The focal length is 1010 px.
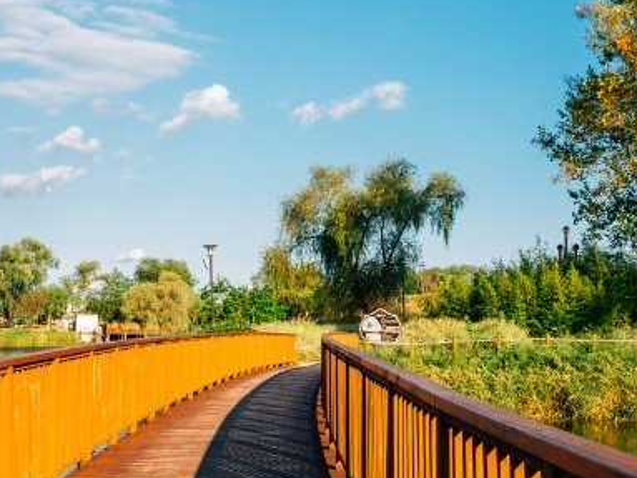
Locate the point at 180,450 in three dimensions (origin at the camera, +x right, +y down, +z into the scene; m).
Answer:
(-1.39, 2.11, 10.09)

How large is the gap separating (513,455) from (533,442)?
0.96 ft

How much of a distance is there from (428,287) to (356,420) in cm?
7304

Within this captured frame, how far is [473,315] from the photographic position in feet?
149

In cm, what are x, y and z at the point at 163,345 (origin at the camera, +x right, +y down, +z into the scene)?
(-198, 136, 1284)

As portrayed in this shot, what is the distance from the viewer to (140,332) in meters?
61.6

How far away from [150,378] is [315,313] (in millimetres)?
42947

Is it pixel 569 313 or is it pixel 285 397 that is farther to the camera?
pixel 569 313

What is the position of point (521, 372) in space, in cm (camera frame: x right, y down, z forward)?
(508, 335, 2620)

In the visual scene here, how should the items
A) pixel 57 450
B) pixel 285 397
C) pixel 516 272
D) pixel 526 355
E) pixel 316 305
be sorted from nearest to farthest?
pixel 57 450
pixel 285 397
pixel 526 355
pixel 516 272
pixel 316 305

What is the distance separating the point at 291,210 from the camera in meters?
50.4

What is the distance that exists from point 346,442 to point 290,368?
76.7 ft

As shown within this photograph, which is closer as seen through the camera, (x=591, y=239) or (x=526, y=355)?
(x=526, y=355)

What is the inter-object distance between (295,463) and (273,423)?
353 centimetres

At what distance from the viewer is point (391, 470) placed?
485 cm

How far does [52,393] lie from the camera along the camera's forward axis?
705cm

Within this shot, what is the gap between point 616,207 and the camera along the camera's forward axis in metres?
34.0

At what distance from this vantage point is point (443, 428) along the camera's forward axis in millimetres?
3474

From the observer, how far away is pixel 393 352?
29.2 meters

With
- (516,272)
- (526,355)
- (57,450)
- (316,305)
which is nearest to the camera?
(57,450)

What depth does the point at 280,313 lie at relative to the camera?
45925 mm

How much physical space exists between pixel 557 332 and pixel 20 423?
32771mm

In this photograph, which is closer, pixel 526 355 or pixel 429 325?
pixel 526 355
